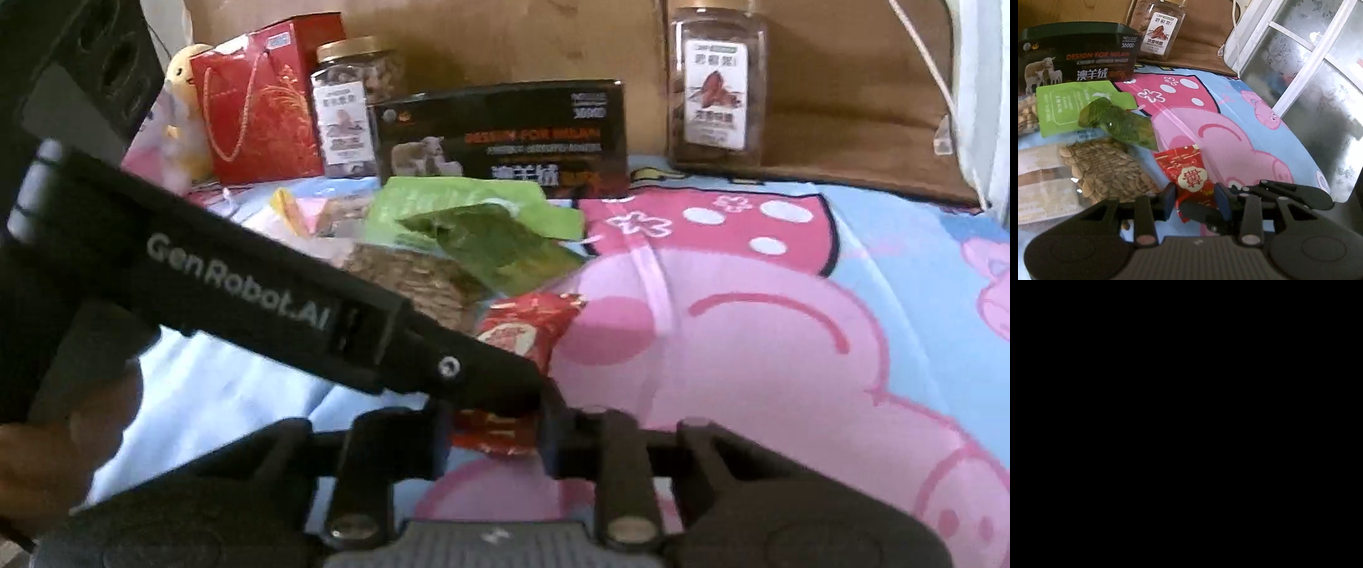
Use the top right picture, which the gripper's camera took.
* **the red packet at pixel column 1186, row 170 distance to camera:** 159 millimeters
* **the matte light green pouch at pixel column 1064, row 105 range from camera:** 148 millimeters
* **the spot at pixel column 1200, row 140 observed depth:** 231 millimeters
* **the brown cushion at pixel column 1206, row 29 camera depth:** 491 millimeters
* **the sheet at pixel column 1241, row 124 distance to camera:** 307 millimeters
* **Euclidean distance the sheet at pixel column 1241, row 124 to the brown cushion at pixel column 1206, row 29:** 379 millimeters
* **the spot at pixel column 1049, row 130 observed depth:** 131 millimeters
* **camera range to the spot at pixel column 1240, row 107:** 360 millimeters
